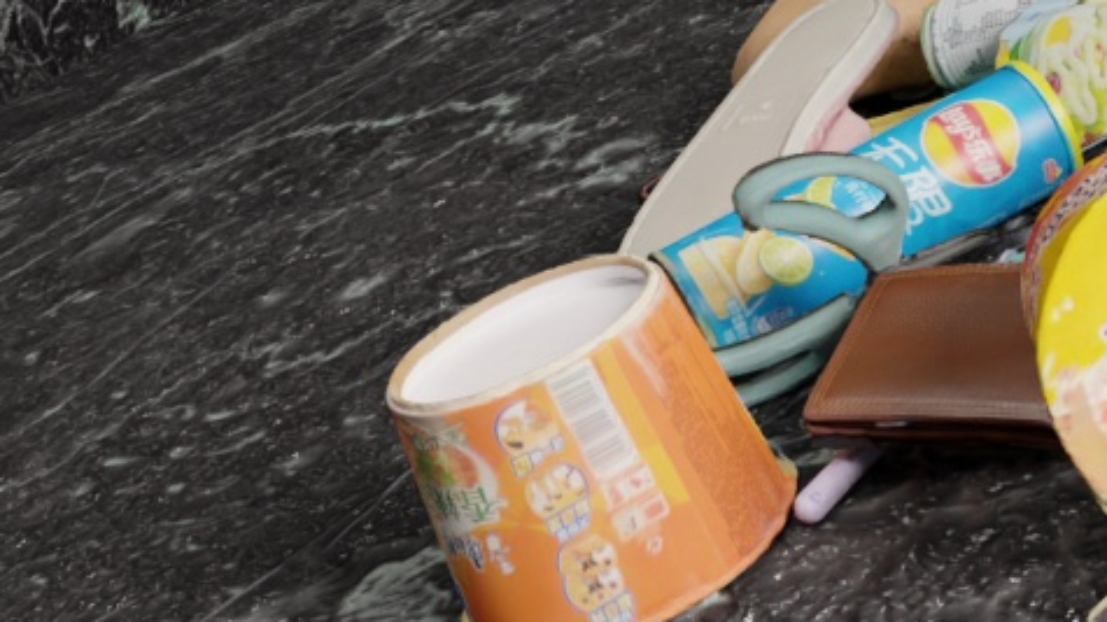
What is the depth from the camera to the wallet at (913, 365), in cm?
87.1
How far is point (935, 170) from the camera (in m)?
1.01
